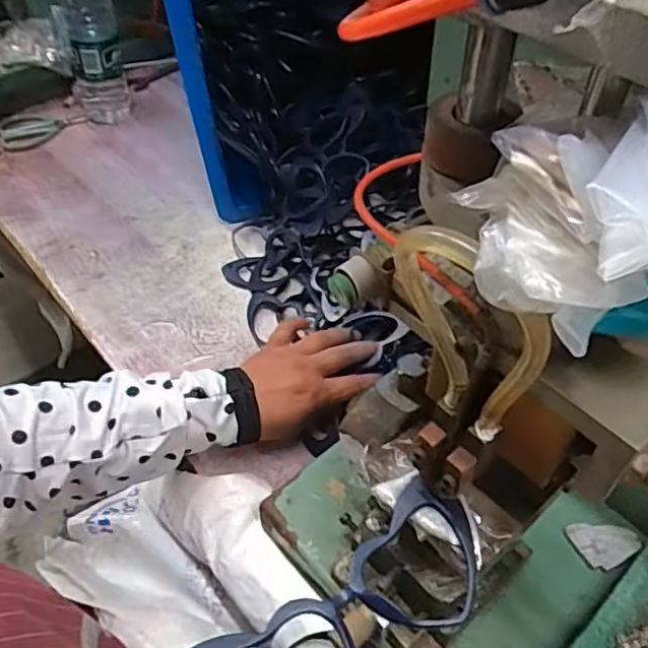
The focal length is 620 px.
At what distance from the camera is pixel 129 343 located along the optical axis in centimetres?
62.5

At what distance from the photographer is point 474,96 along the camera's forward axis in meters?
0.215

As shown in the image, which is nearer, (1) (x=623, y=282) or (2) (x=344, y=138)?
(1) (x=623, y=282)

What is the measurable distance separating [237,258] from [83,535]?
1.062 ft

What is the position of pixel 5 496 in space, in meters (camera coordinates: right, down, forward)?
(-0.213, 0.115, 0.419)

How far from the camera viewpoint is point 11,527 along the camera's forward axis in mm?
443

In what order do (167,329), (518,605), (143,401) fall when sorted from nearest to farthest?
(518,605)
(143,401)
(167,329)

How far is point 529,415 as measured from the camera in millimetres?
249

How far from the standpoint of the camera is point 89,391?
461 millimetres

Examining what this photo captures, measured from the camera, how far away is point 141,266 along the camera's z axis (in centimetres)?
69.4

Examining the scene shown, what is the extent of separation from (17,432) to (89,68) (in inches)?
23.00

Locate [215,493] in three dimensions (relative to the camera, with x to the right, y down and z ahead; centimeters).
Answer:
(-8.7, 13.6, 50.1)

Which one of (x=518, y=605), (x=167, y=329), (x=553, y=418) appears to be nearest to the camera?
(x=553, y=418)

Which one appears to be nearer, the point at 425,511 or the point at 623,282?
the point at 623,282

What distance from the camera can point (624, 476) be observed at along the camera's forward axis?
22.9 centimetres

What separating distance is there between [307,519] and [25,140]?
2.253ft

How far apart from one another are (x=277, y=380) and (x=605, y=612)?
281 mm

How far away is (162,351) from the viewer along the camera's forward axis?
2.033 feet

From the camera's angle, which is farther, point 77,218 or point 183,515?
point 77,218

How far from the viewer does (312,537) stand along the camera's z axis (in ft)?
1.478

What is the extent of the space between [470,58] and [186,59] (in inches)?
19.71

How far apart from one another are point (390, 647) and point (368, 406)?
0.164 m

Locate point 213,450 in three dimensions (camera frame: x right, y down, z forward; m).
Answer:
(-0.095, 0.109, 0.537)
